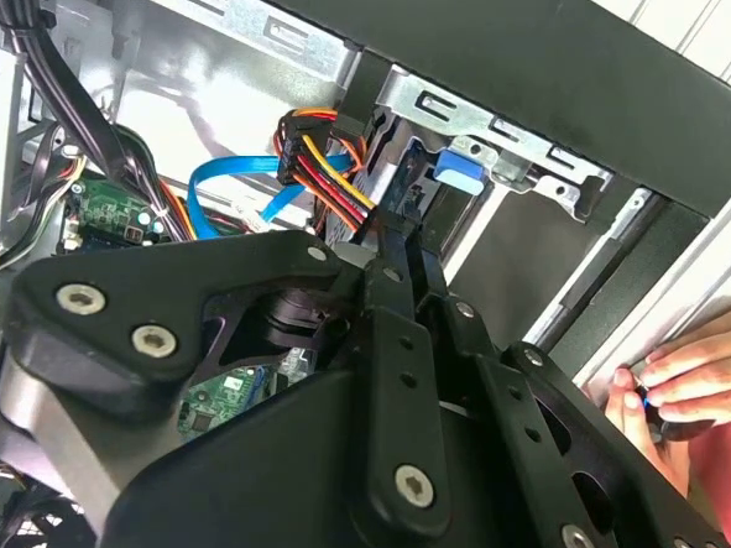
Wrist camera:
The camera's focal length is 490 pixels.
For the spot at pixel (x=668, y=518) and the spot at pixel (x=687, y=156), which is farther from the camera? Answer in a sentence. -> Depth comparison of the spot at pixel (x=668, y=518) and the spot at pixel (x=687, y=156): the farther is the spot at pixel (x=687, y=156).
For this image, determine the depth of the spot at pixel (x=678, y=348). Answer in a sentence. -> The camera sees the spot at pixel (x=678, y=348) at a depth of 419 millimetres.
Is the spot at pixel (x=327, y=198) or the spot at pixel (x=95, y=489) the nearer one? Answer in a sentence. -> Looking at the spot at pixel (x=327, y=198) and the spot at pixel (x=95, y=489), the camera sits closer to the spot at pixel (x=95, y=489).
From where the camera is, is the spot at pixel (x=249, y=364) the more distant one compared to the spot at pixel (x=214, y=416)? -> no
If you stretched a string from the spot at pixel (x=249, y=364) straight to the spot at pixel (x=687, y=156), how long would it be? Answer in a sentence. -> The direct distance between the spot at pixel (x=249, y=364) and the spot at pixel (x=687, y=156) works out to 148 millimetres.
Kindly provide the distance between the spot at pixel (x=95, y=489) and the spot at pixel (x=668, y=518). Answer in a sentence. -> The segment joining the spot at pixel (x=95, y=489) and the spot at pixel (x=668, y=518) has a length of 93 millimetres.
